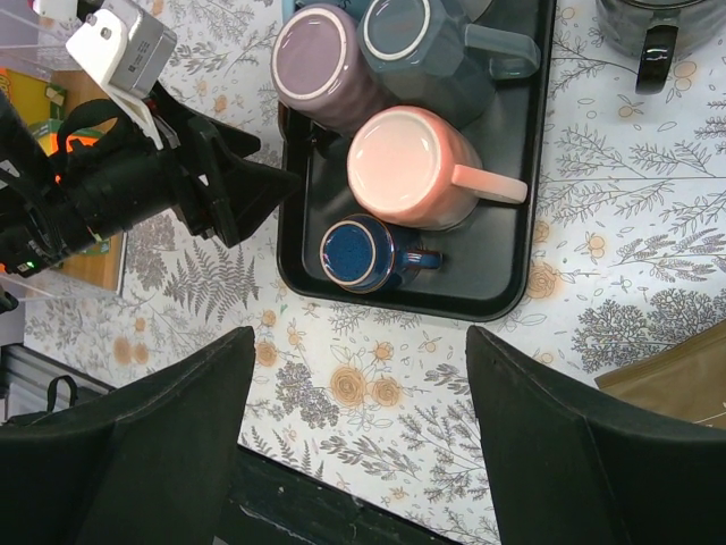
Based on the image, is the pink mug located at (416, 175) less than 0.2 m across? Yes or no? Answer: yes
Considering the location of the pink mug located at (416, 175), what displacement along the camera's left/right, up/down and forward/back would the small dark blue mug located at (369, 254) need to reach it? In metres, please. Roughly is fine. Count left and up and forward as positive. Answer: [-0.03, 0.05, -0.03]
